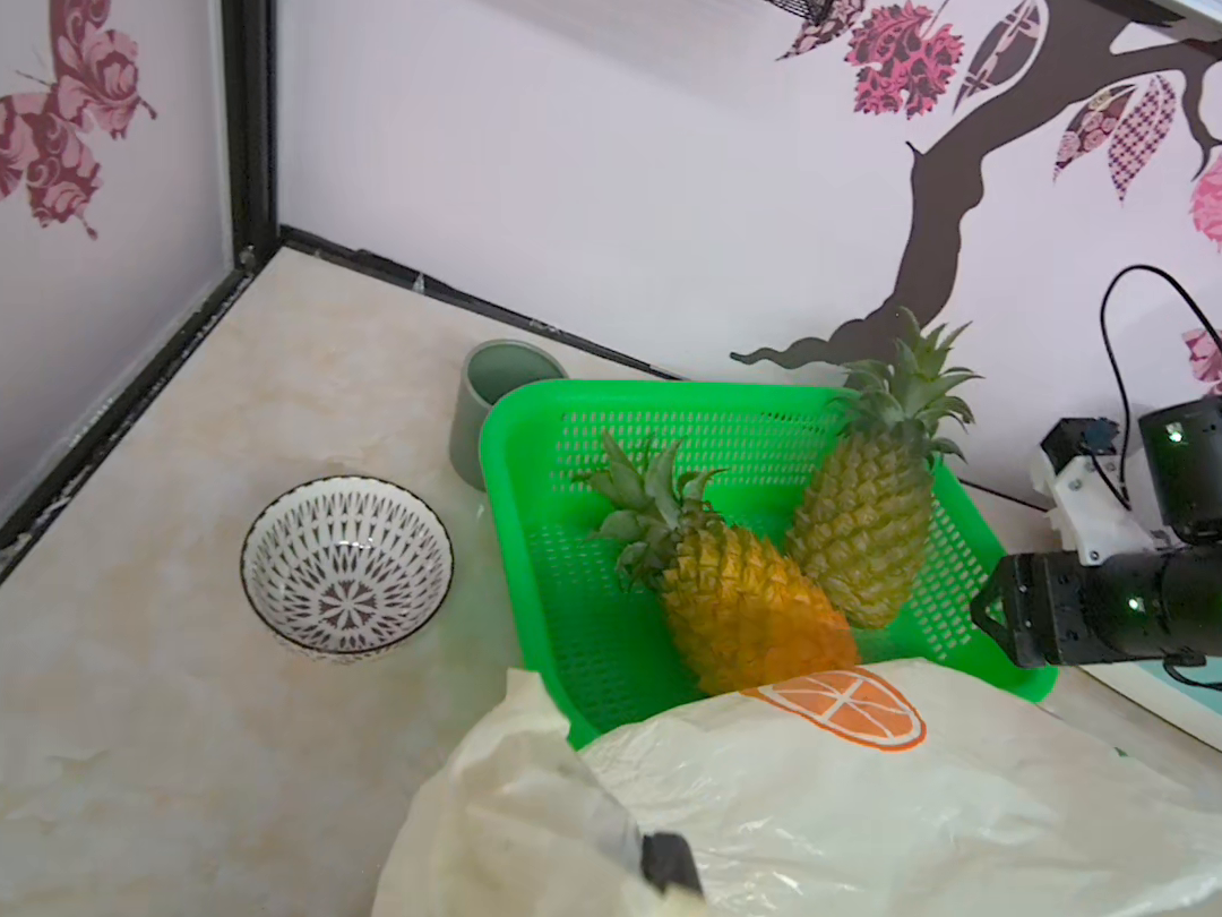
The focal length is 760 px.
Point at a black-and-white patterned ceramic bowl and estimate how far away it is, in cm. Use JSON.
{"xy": [351, 548], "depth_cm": 47.6}
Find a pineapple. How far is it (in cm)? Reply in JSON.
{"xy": [758, 628], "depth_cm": 45.0}
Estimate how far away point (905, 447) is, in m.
0.550
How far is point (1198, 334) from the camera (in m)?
0.692
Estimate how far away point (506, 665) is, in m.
0.485
